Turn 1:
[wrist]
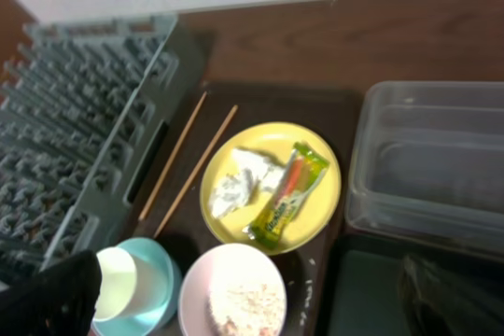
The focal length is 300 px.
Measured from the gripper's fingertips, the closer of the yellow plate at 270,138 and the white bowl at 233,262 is the white bowl.
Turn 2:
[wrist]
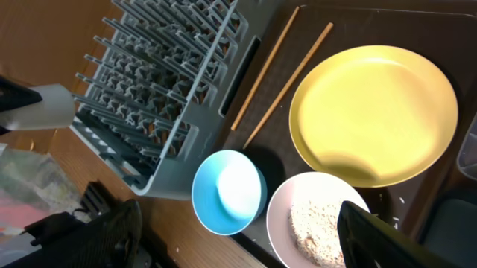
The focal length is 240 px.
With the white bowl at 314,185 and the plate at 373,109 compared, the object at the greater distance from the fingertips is the plate.
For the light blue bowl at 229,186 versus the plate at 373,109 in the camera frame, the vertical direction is down.
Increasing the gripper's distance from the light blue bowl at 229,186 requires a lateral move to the right.
